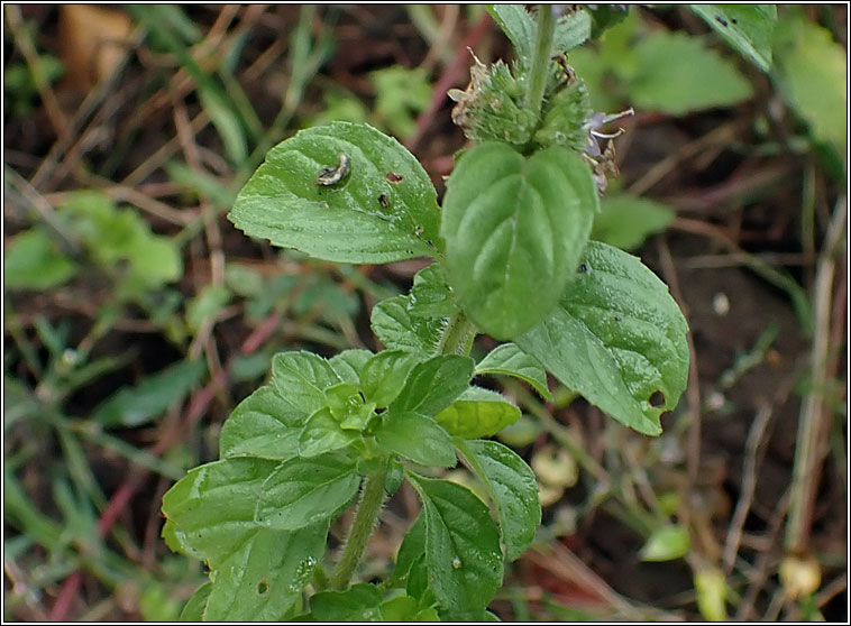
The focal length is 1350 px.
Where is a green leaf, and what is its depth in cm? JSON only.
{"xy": [345, 205], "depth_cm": 18.8}
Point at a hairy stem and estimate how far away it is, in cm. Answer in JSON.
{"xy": [360, 528], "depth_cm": 20.9}
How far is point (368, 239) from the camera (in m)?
0.184
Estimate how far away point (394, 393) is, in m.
0.192
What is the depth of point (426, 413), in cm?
19.0
